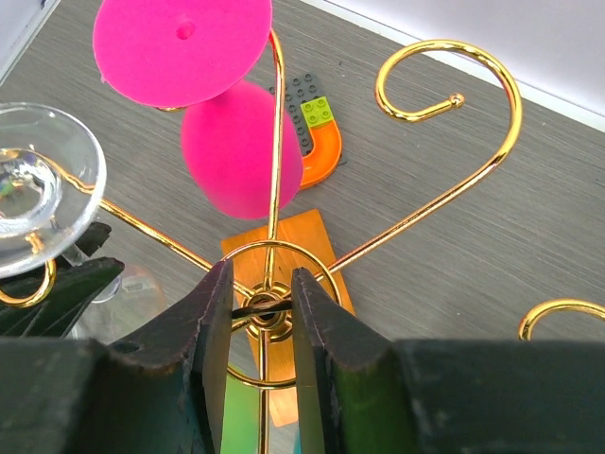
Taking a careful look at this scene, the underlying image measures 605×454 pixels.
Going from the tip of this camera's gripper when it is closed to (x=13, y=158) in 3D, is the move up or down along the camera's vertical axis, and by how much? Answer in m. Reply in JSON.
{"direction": "up", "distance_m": 0.042}

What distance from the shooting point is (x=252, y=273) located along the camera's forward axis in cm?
44.9

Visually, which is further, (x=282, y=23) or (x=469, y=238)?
(x=282, y=23)

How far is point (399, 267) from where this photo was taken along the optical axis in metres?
0.477

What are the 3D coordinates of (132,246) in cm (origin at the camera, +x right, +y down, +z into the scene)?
(-21.2, 2.4, 49.5)

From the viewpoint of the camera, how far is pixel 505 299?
0.466 m

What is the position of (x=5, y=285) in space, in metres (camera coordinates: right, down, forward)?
(-0.136, 0.027, 0.175)

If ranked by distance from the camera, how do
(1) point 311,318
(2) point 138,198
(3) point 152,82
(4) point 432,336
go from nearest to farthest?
(1) point 311,318 → (3) point 152,82 → (4) point 432,336 → (2) point 138,198

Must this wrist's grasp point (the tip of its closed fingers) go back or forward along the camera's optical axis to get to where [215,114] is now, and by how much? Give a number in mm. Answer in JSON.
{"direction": "forward", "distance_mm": 70}

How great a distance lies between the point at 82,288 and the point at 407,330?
361mm

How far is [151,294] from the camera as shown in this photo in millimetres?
483

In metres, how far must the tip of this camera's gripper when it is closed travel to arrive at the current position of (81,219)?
0.064

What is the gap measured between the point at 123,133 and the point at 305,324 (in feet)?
1.685

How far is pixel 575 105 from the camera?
1.656 feet

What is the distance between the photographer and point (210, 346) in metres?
0.088

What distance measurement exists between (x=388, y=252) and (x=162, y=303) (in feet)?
0.904

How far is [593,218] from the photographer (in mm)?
479

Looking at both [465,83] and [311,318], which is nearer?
[311,318]

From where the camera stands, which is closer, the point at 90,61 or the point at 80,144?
the point at 80,144

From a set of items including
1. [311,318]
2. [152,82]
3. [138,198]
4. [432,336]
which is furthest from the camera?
[138,198]

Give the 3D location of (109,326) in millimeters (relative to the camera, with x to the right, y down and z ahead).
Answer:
(-235, 121, 477)

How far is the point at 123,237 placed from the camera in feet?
1.633

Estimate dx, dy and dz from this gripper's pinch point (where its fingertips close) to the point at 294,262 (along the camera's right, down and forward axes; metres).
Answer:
(0.005, 0.022, 0.306)

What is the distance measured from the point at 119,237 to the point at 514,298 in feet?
1.538

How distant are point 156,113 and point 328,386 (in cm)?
53.5

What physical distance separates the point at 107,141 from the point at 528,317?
0.549 metres

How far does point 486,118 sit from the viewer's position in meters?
0.507
